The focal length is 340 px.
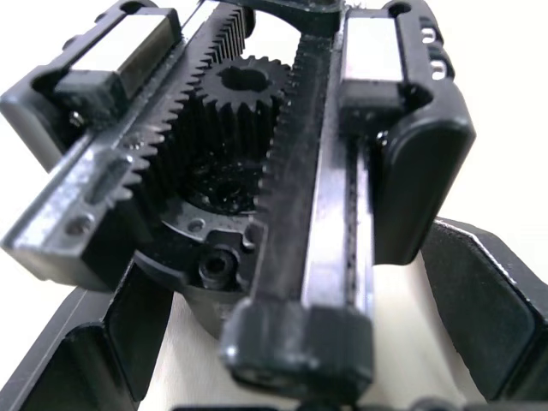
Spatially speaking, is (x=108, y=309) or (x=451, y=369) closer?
(x=108, y=309)

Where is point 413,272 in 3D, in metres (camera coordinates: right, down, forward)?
(0.043, 0.021, 0.102)

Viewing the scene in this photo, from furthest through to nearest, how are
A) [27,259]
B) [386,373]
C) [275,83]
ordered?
[386,373]
[275,83]
[27,259]

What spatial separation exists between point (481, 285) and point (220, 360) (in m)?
0.07

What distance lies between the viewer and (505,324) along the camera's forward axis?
2.42 inches

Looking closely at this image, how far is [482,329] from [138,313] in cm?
7.2

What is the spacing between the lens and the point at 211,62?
6.6 centimetres

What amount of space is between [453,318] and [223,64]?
7.6cm

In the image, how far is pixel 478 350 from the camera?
70 millimetres

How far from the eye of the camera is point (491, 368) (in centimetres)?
6.6

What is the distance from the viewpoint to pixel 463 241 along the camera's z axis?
0.237 feet

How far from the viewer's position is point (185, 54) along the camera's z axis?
6.6cm

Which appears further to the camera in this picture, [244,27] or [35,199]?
[244,27]

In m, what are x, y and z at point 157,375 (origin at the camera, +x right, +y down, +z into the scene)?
(-0.031, 0.046, 0.089)

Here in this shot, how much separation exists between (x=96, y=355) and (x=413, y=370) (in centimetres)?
7.3

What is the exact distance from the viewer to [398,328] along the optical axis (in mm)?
91

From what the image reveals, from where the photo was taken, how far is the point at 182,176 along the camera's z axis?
0.07 metres

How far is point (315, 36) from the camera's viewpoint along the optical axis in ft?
0.22

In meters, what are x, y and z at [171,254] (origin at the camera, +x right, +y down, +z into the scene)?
(-0.016, 0.008, 0.054)

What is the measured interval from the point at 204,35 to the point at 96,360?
0.217ft

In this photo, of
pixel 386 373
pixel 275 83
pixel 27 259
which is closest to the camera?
pixel 27 259

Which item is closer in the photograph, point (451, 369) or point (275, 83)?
point (275, 83)
